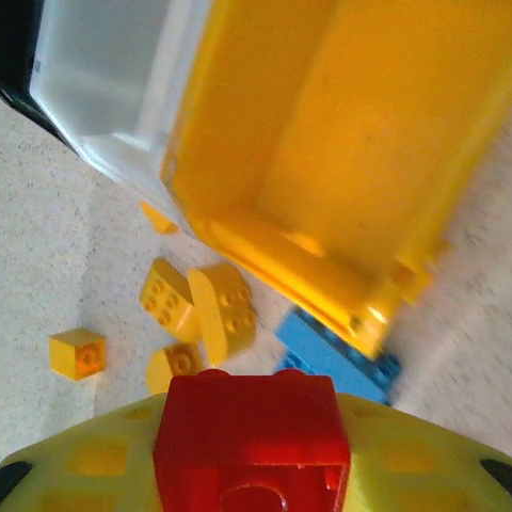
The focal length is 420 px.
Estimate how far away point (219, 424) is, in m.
0.07
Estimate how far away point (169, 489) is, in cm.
7.1
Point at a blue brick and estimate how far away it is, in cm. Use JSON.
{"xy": [317, 351], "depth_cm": 21.6}
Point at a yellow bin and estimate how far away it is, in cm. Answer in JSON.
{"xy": [338, 122], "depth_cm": 22.2}
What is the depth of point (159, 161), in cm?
19.7
